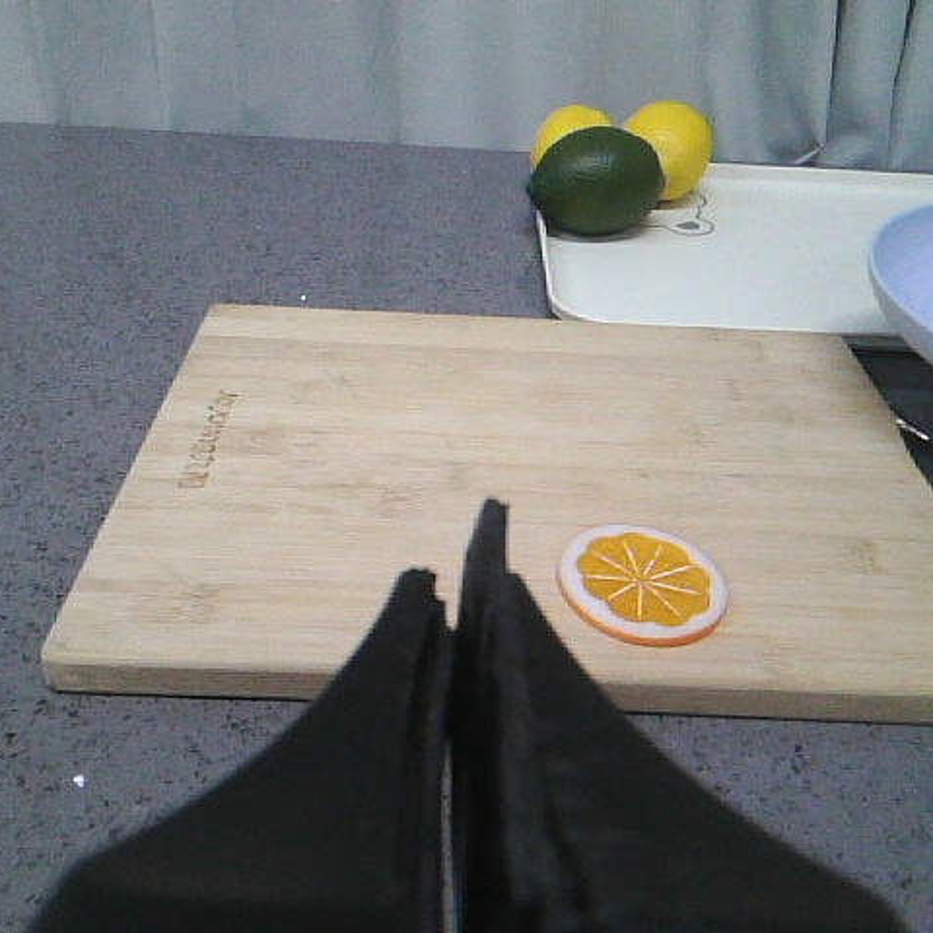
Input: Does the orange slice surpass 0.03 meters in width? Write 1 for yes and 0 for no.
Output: 1
